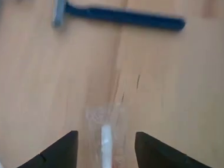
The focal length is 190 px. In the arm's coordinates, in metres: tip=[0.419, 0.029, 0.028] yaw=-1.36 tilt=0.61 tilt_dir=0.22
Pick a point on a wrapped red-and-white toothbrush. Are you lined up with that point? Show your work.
Wrapped red-and-white toothbrush: at (107, 154)
Going straight down, the gripper lands at: (106, 142)
Offset right in the image ≈ 0.000 m
Offset up in the image ≈ -0.009 m
Image right, in the arm's axes = (cos(yaw), sin(yaw)) = (cos(-1.36), sin(-1.36)) = (0.209, -0.978)
Image up, in the arm's axes = (-sin(yaw), cos(yaw)) = (0.978, 0.209)
Move = offset right × image right + offset up × image up = 0.000 × (0.209, -0.978) + (-0.009) × (0.978, 0.209) = (-0.009, -0.002) m
Goal = tip + move = (0.419, 0.029) + (-0.009, -0.002) = (0.410, 0.027) m
Distance to move = √((-0.009)² + (-0.002)²) = 0.009 m
Lined up (within 0.02 m)? 0.009 < 0.02, so yes
